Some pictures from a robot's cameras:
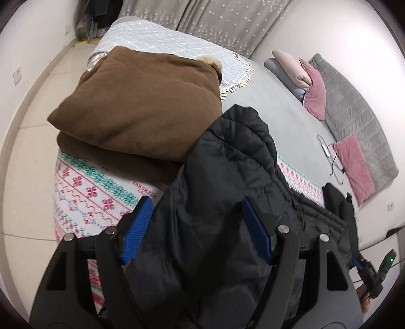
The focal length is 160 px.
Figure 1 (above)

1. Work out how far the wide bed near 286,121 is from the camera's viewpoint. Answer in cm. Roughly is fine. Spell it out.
sixty-six centimetres
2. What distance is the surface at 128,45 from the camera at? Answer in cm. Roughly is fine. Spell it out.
forty-five centimetres
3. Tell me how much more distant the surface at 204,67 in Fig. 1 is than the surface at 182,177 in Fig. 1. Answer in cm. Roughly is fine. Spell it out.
twenty centimetres
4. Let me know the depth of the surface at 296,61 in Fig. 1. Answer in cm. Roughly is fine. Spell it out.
one hundred twenty-one centimetres
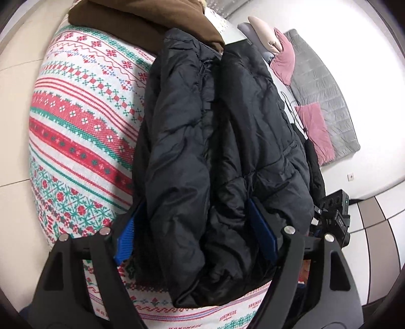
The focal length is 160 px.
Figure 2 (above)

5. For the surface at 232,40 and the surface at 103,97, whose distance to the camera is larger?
the surface at 232,40
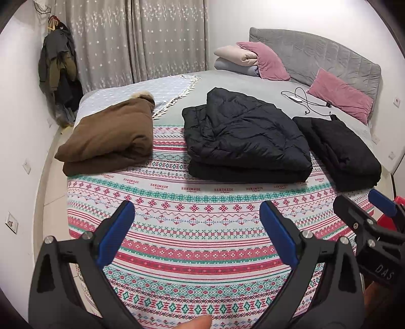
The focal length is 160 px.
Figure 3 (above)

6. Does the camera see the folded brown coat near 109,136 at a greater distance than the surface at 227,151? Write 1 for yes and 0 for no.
1
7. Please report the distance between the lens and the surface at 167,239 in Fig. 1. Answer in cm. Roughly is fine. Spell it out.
eleven centimetres
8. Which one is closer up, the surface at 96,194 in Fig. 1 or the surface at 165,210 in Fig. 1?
the surface at 165,210 in Fig. 1
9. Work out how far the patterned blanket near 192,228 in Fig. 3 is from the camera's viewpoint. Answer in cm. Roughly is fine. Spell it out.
twenty-five centimetres
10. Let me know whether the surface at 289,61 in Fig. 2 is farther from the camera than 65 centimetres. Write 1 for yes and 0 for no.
1
